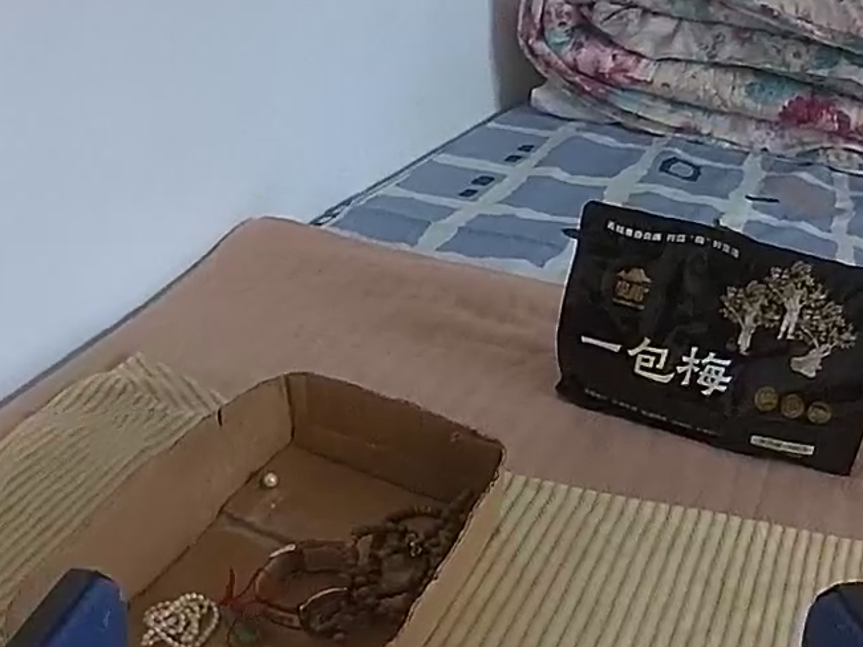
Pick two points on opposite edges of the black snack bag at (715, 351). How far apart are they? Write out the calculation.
Real size ≈ 14.8 cm
Edges: (691, 437), (747, 237)
Size in the image = sqrt((747 - 691)^2 + (437 - 237)^2) = 208 px
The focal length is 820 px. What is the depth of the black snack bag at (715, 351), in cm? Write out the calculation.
Depth = focal length * real size / size in the image = 820 * 14.8 / 208 = 58.3 cm
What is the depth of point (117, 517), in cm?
41.5
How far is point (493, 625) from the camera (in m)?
0.430
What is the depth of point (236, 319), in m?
0.701
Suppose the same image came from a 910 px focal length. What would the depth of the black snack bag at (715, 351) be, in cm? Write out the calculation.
Depth = focal length * real size / size in the image = 910 * 14.8 / 208 = 64.8 cm
